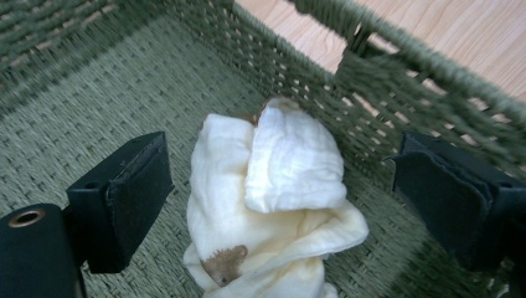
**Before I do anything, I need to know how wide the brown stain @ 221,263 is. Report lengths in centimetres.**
2.2cm

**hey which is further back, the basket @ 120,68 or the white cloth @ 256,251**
the basket

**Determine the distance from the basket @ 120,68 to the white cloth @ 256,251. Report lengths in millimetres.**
200mm

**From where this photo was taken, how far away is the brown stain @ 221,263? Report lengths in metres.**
0.139m

